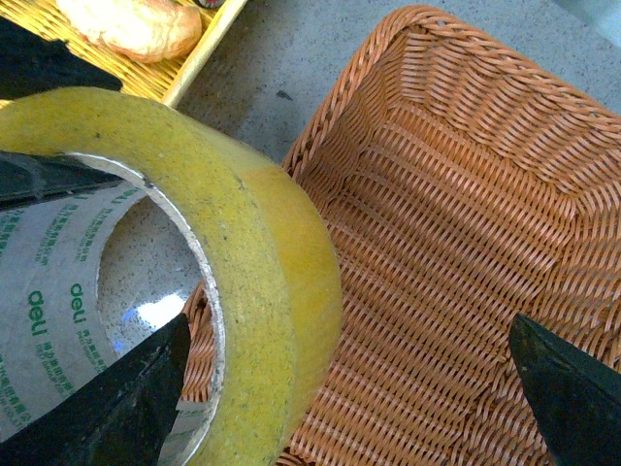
Measure the straight-line distance from pixel (14, 364) to pixel (402, 90). Use millimeters. Number only.
Answer:
282
Compute the depth of pixel (227, 77) in camera coordinates. Use millimeters. Number only.
Answer:
309
So how far away from us is pixel (256, 19) in this picture, in millimeters? Number only.
Answer:
317
I'd like the distance from the camera to pixel (393, 409). Use millimeters. Number only.
Answer:
272
